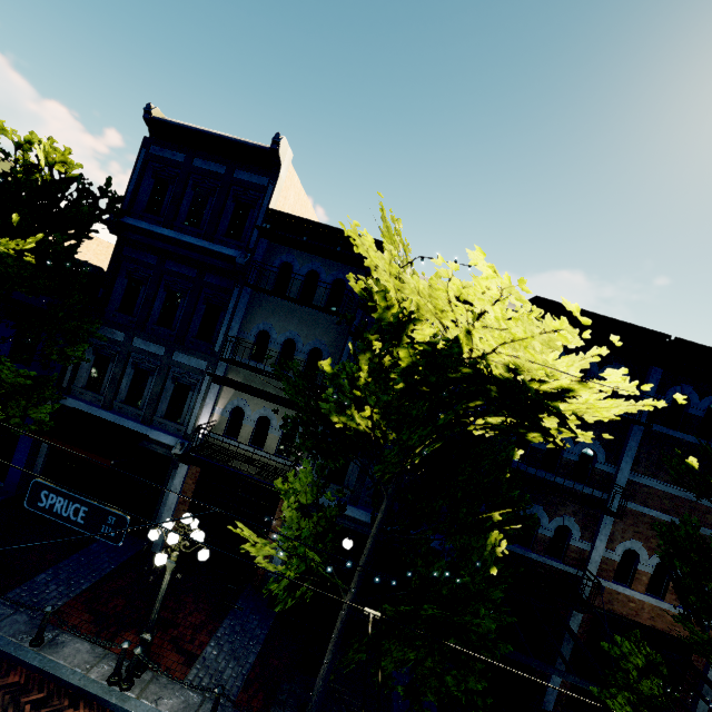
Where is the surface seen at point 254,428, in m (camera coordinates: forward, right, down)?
(12.43, -3.55, 2.54)

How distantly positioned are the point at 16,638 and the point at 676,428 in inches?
718

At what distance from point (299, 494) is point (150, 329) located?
28.3ft

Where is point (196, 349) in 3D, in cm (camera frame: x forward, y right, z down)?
(1283, -575, -22)

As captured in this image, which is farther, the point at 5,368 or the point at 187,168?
the point at 187,168

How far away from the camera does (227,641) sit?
9.53 m

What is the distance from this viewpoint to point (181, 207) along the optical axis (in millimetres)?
12836

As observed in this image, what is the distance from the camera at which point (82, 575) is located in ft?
33.1

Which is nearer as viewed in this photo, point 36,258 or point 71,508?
point 71,508

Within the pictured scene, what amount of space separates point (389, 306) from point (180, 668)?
9875 mm

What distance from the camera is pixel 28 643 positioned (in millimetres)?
7879

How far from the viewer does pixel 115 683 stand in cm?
762

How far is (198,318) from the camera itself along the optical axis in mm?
12906

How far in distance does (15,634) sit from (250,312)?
982 centimetres

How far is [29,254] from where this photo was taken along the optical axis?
840 centimetres

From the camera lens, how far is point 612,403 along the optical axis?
480 centimetres

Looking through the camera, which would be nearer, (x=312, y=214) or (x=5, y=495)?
(x=5, y=495)

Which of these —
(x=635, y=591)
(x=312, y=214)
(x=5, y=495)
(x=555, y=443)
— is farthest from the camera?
(x=312, y=214)

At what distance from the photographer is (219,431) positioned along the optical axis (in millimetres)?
12422

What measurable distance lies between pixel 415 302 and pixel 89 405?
42.4 ft

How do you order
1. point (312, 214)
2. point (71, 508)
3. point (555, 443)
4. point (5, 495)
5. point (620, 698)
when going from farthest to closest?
point (312, 214) > point (5, 495) > point (620, 698) > point (71, 508) > point (555, 443)

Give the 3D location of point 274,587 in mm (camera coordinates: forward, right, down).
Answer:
(6059, -1392, 3948)

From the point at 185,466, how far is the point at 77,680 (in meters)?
5.45
